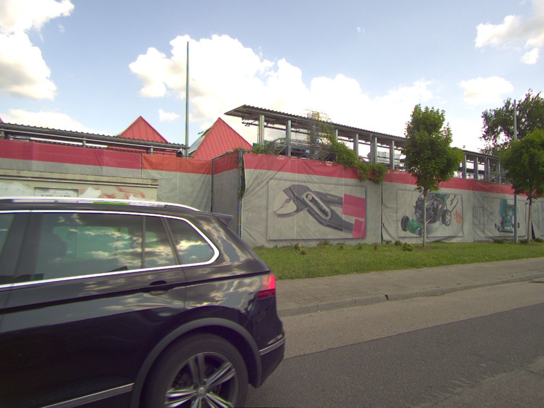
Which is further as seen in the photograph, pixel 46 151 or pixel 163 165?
pixel 163 165

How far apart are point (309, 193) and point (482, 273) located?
24.8ft

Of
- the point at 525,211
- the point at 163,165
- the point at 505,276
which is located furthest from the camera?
the point at 525,211

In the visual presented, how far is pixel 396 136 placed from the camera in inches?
814

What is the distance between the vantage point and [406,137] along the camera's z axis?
58.5 feet

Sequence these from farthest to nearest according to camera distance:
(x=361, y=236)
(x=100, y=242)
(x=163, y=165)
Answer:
(x=361, y=236)
(x=163, y=165)
(x=100, y=242)

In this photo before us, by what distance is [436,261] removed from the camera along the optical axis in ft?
40.5

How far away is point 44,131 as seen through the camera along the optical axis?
13056 mm

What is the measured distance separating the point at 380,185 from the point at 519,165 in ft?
30.7

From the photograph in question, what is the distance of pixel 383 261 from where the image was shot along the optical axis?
11.3m

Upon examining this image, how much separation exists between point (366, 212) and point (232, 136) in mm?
32820

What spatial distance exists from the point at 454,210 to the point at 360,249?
10963mm

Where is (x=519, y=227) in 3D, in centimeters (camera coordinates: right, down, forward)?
(1884, 175, 2626)

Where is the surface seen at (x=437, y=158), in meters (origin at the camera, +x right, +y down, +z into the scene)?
(7.65, -2.03, 15.82)

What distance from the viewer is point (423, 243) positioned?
56.3ft

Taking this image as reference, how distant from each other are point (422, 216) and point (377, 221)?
91.7 inches

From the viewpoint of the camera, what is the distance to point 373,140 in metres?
19.4

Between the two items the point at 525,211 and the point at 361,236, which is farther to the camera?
the point at 525,211

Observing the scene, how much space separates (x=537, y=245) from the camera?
19.7 m

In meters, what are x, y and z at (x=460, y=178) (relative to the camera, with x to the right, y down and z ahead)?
(12.39, -1.61, 22.49)

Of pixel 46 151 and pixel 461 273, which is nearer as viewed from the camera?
pixel 461 273

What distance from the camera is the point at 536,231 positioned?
27646mm

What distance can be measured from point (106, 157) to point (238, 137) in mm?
34794
